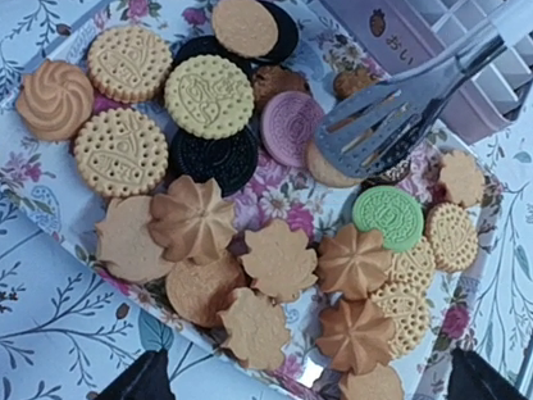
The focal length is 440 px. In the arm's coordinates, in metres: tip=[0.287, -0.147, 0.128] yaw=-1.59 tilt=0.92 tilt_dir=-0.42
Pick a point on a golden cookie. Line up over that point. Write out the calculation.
Golden cookie: pixel (121, 148)
Going straight down, the gripper lands at: (203, 345)
Gap right in the image ≈ -0.047 m
Gap up in the image ≈ 0.091 m
Image right, in the arm's axes = (cos(yaw), sin(yaw)) = (cos(-1.59), sin(-1.59)) = (-0.019, -1.000)
Image up, in the arm's axes = (-sin(yaw), cos(yaw)) = (1.000, -0.019)
Move = gap right · image right + gap up · image up = -0.047 · (-0.019, -1.000) + 0.091 · (1.000, -0.019) = (0.092, 0.045) m
New position = tip + move = (0.287, -0.147) + (0.092, 0.045) = (0.379, -0.102) m
Distance to move = √(0.092² + 0.045²) = 0.102 m
Lined up before the move (within 0.02 m)? 0.102 ≥ 0.02, so no
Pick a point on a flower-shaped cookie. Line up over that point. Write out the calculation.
Flower-shaped cookie: pixel (191, 225)
Going straight down, the gripper lands at: (203, 345)
Gap right in the image ≈ -0.011 m
Gap up in the image ≈ 0.055 m
Image right, in the arm's axes = (cos(yaw), sin(yaw)) = (cos(-1.59), sin(-1.59)) = (-0.019, -1.000)
Image up, in the arm's axes = (-sin(yaw), cos(yaw)) = (1.000, -0.019)
Move = gap right · image right + gap up · image up = -0.011 · (-0.019, -1.000) + 0.055 · (1.000, -0.019) = (0.055, 0.010) m
New position = tip + move = (0.287, -0.147) + (0.055, 0.010) = (0.342, -0.137) m
Distance to move = √(0.055² + 0.010²) = 0.056 m
Lined up before the move (within 0.02 m)? 0.056 ≥ 0.02, so no
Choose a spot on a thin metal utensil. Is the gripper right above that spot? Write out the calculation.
Thin metal utensil: pixel (370, 131)
Going straight down, the gripper lands at: (203, 345)
Gap right in the image ≈ 0.066 m
Gap up in the image ≈ 0.102 m
Image right, in the arm's axes = (cos(yaw), sin(yaw)) = (cos(-1.59), sin(-1.59)) = (-0.019, -1.000)
Image up, in the arm's axes = (-sin(yaw), cos(yaw)) = (1.000, -0.019)
Move = gap right · image right + gap up · image up = 0.066 · (-0.019, -1.000) + 0.102 · (1.000, -0.019) = (0.101, -0.068) m
New position = tip + move = (0.287, -0.147) + (0.101, -0.068) = (0.388, -0.215) m
Distance to move = √(0.101² + (-0.068)²) = 0.122 m
Lined up (within 0.02 m)? 0.122 ≥ 0.02, so no
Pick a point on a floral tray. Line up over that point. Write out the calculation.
Floral tray: pixel (168, 0)
Going straight down, the gripper lands at: (203, 345)
Gap right in the image ≈ -0.037 m
Gap up in the image ≈ 0.198 m
Image right, in the arm's axes = (cos(yaw), sin(yaw)) = (cos(-1.59), sin(-1.59)) = (-0.019, -1.000)
Image up, in the arm's axes = (-sin(yaw), cos(yaw)) = (1.000, -0.019)
Move = gap right · image right + gap up · image up = -0.037 · (-0.019, -1.000) + 0.198 · (1.000, -0.019) = (0.199, 0.033) m
New position = tip + move = (0.287, -0.147) + (0.199, 0.033) = (0.486, -0.114) m
Distance to move = √(0.199² + 0.033²) = 0.202 m
Lined up before the move (within 0.02 m)? 0.202 ≥ 0.02, so no
